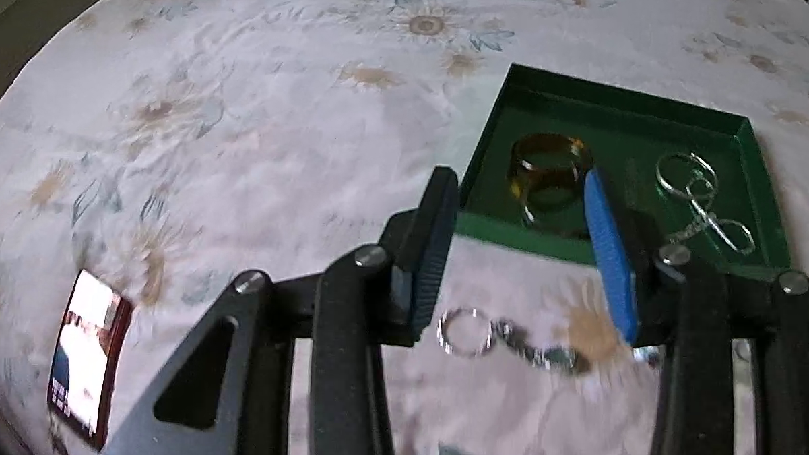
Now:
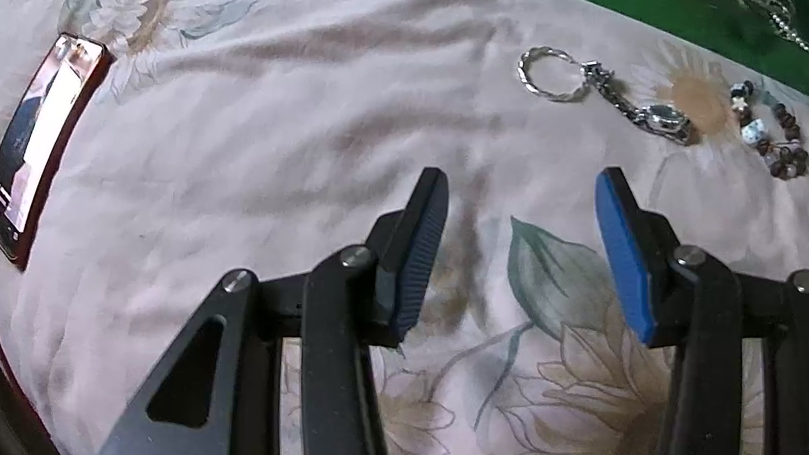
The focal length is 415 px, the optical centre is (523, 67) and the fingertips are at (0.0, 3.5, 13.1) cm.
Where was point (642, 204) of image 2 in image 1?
[531, 435]
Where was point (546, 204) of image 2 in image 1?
[463, 433]
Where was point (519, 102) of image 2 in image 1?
[439, 361]
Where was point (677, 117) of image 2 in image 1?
[569, 357]
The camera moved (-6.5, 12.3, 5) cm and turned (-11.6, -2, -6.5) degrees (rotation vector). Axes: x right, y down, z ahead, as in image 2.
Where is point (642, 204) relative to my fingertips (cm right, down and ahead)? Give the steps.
Same point in image 1: (531, 435)
Lens distortion: too large to triangulate
Depth by eye ≈ 17.8 cm
Right of the camera ≈ 5.5 cm
Down from the camera ≈ 6.3 cm
Offset = (right, down, depth) − fingertips = (5.5, 6.3, 17.8) − (0.0, 3.5, 13.1) = (5.5, 2.8, 4.7) cm
Would closing now pinch that exact spot? no
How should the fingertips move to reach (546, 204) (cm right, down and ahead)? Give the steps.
Same point in image 1: (463, 433)
Lens distortion: too large to triangulate
Depth by eye ≈ 17.2 cm
Right of the camera ≈ 1.0 cm
Down from the camera ≈ 5.9 cm
Offset = (right, down, depth) − fingertips = (1.0, 5.9, 17.2) − (0.0, 3.5, 13.1) = (1.0, 2.4, 4.1) cm
Would closing now pinch that exact spot? no
